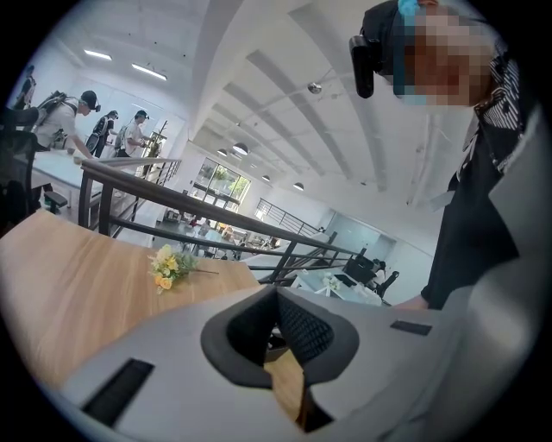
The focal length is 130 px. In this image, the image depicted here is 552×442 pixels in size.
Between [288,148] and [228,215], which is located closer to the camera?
[228,215]

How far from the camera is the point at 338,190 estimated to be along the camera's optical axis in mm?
5371

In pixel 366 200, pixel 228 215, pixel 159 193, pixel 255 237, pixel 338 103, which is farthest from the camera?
pixel 255 237

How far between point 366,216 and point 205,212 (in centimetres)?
550.5

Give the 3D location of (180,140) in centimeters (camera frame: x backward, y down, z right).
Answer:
(-371.4, -282.1, -341.1)

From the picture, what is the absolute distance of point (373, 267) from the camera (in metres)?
1.743

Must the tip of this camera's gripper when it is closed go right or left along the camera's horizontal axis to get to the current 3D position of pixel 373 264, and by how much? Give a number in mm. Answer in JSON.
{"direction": "right", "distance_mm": 1592}

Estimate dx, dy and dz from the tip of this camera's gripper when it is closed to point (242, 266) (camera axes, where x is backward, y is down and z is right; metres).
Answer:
(-0.664, 0.251, -0.207)

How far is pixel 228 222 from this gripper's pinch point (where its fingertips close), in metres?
0.729

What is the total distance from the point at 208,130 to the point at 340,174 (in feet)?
23.022

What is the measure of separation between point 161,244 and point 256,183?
5385mm

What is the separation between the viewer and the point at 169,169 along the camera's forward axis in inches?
125.14

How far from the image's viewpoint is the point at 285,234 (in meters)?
1.157

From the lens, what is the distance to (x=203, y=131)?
5.626 meters

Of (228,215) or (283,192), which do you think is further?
(283,192)

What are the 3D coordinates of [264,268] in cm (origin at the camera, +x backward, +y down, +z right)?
(-117.3, 48.2, -9.6)

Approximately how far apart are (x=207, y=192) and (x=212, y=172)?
45.11 inches

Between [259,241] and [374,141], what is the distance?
6153 millimetres

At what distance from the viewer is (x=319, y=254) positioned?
191.99 inches

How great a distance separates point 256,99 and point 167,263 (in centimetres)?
458.7

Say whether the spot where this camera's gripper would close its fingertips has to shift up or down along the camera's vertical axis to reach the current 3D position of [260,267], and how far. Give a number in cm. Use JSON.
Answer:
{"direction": "down", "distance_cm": 40.1}

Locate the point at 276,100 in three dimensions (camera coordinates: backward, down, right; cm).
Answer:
(-286.0, -322.0, 5.2)

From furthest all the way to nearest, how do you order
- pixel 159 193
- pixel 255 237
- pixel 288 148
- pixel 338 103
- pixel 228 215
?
pixel 255 237 > pixel 288 148 > pixel 338 103 > pixel 228 215 > pixel 159 193

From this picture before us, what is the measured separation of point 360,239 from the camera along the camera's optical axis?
4653 mm

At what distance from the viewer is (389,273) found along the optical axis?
366.7cm

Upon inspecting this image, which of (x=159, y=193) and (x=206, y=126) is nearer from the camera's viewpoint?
(x=159, y=193)

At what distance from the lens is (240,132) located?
523.4 cm
